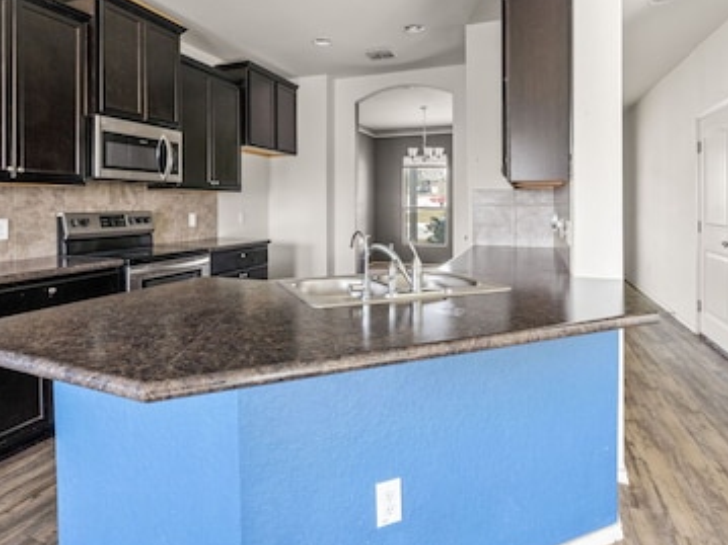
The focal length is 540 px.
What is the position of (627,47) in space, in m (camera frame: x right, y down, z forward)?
(2.23, -1.93, 4.51)

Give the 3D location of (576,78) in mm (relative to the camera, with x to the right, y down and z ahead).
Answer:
(894, -826, 2242)

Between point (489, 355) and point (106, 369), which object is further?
point (489, 355)

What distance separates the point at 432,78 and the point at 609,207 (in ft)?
11.4

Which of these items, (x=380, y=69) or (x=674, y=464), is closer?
(x=674, y=464)

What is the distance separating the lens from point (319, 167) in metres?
5.50

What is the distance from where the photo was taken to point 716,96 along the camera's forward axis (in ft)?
13.8

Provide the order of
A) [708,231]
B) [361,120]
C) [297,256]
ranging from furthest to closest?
1. [361,120]
2. [297,256]
3. [708,231]

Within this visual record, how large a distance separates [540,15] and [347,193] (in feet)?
11.4

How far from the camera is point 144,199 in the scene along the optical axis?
12.9 feet

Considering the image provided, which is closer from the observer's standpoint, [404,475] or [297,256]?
[404,475]

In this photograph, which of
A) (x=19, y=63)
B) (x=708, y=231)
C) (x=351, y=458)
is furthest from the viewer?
(x=708, y=231)

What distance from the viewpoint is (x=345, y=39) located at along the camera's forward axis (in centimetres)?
434

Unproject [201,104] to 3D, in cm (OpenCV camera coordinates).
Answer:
(-127, -132, 408)

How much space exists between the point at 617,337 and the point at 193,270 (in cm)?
258

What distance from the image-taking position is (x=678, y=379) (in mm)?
3772

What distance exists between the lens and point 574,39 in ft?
7.29

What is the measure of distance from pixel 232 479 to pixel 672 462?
2.13 meters

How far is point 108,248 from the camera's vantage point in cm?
352

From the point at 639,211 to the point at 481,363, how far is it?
6479mm

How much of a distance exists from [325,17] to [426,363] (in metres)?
3.13

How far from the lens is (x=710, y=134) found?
4465 millimetres

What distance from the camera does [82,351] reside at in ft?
3.81
